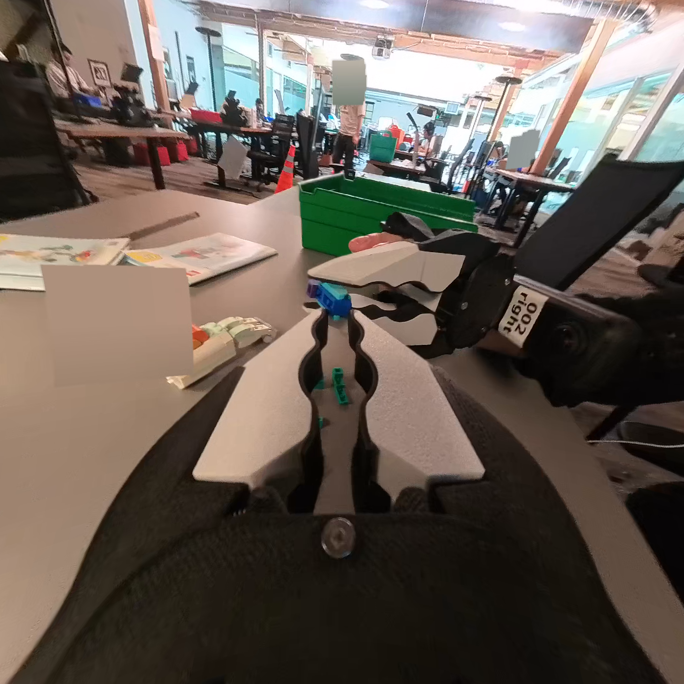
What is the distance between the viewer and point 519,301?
0.21 m

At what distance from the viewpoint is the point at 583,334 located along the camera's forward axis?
6.50 inches

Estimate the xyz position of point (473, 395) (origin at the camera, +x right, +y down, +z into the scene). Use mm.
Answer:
(126, 51, 274)

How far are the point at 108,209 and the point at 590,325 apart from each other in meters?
0.72

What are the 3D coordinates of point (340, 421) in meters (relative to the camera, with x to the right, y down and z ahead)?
(-0.002, 0.063, 0.226)

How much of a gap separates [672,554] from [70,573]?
1.357 feet

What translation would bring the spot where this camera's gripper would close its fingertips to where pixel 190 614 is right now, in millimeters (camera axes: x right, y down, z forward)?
(-22, 55, -110)

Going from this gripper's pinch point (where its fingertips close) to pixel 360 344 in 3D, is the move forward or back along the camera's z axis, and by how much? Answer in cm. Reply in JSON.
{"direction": "back", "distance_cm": 4.4}

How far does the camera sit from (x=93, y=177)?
3.65 metres

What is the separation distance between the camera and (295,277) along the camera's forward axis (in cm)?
41.7

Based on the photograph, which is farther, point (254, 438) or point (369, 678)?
point (254, 438)

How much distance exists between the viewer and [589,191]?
87.8 centimetres

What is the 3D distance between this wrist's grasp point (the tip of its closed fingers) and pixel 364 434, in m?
0.08

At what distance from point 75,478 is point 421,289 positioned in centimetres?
24.0

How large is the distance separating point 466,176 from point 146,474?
19.769ft

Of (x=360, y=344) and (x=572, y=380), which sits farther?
(x=572, y=380)

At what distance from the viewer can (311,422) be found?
76mm

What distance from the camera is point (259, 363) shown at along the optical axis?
97 mm

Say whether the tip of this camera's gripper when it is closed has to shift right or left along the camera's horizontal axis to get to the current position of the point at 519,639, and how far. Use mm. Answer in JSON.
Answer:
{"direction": "right", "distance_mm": 24}

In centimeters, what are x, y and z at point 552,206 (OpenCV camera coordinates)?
(328.0, -211.9, 447.4)

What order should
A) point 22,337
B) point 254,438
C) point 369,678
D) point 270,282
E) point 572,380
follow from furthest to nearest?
point 270,282 → point 22,337 → point 572,380 → point 254,438 → point 369,678

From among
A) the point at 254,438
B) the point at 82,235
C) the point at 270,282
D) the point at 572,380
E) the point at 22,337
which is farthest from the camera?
the point at 82,235

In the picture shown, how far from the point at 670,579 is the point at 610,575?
0.12 metres

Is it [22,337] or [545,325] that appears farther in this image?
[22,337]

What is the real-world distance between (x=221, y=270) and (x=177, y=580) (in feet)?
1.27

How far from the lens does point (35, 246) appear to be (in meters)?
0.37

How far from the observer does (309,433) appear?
0.240 feet
